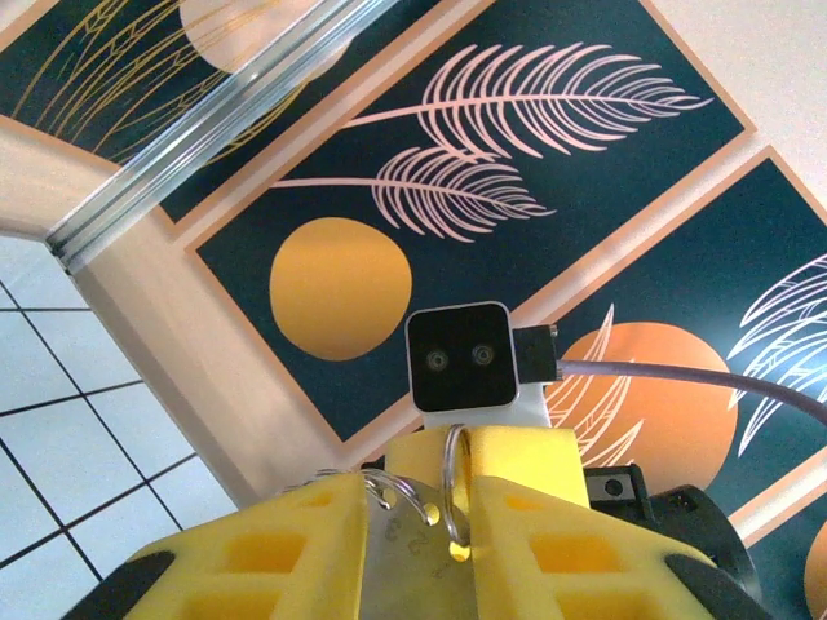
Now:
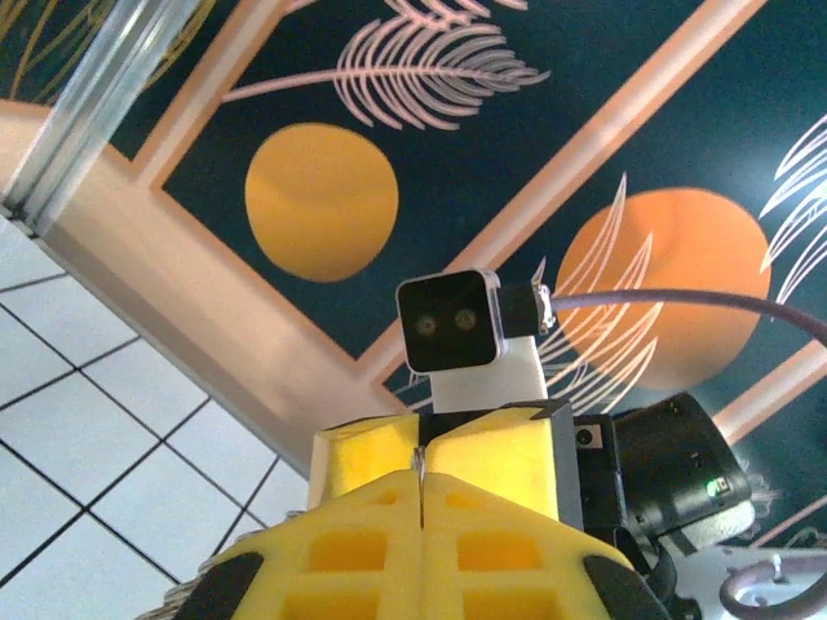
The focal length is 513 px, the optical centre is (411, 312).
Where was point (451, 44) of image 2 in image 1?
[476, 174]
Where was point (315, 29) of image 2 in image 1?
[365, 144]
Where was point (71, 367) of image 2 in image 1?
[78, 392]
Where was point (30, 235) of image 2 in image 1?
[64, 270]
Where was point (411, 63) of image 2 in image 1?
[440, 184]
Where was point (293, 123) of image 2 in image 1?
[329, 215]
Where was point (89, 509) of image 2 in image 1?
[68, 530]
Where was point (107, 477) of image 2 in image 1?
[90, 503]
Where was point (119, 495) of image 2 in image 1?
[98, 524]
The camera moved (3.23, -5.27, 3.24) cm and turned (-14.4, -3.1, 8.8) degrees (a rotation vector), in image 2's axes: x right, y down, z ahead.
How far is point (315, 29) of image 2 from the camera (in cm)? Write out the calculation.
In image 1: (365, 144)
Lens distortion: small
Corrected for the turn = (365, 144) rotated by (14.4, 3.1, -8.8) degrees = (350, -5)
Parallax in x = 350 - 315 = 35 px
Pixels from centre = 350 - 411 = -61 px
Depth = (focal length * move right - pixels from centre * move ahead) / parallax = (513 * 3.23 - (-61) * 3.24) / 35 = (1656.99 - (-197.64)) / 35 = 1854.63 / 35 = 53.0 cm
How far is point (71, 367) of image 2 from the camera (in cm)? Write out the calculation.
In image 1: (78, 392)
Lens distortion: small
Corrected for the turn = (78, 392) rotated by (14.4, 3.1, -8.8) degrees = (127, 308)
Parallax in y = 308 - 367 = -59 px
Pixels from centre = 308 - 312 = -4 px
Depth = (focal length * move down - pixels from centre * move ahead) / parallax = (513 * (-5.27) - (-4) * 3.24) / (-59) = (-2703.51 - (-12.96)) / (-59) = -2690.55 / (-59) = 45.6 cm
